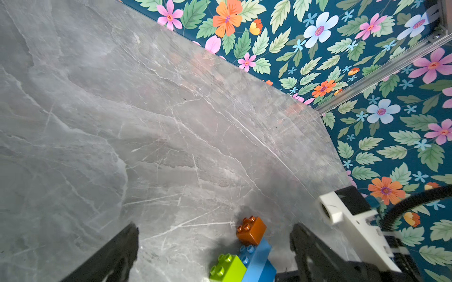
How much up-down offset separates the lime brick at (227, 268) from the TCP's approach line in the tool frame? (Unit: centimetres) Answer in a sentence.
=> Aligning the fingers with the lime brick at (227, 268), as seen in the wrist camera, takes a vertical move of 11.5 centimetres down.
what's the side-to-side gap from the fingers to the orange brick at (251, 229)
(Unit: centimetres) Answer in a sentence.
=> The left/right displacement of the orange brick at (251, 229) relative to the tool tip is 4.6 centimetres to the right.
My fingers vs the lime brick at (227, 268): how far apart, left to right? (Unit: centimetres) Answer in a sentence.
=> I need to move sideways to line up with the lime brick at (227, 268), and the move is 1.0 centimetres to the right.
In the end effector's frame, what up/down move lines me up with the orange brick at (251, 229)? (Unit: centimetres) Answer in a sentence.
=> The gripper's vertical error to the orange brick at (251, 229), expressed in its own frame, is 11.0 centimetres down.
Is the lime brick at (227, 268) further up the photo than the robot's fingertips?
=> No.
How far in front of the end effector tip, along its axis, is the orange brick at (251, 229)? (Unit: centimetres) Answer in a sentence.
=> The axial distance from the jaws to the orange brick at (251, 229) is 8.0 centimetres.
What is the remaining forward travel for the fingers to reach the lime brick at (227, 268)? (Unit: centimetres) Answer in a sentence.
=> The along-axis distance from the fingertips to the lime brick at (227, 268) works out to 3.8 centimetres.
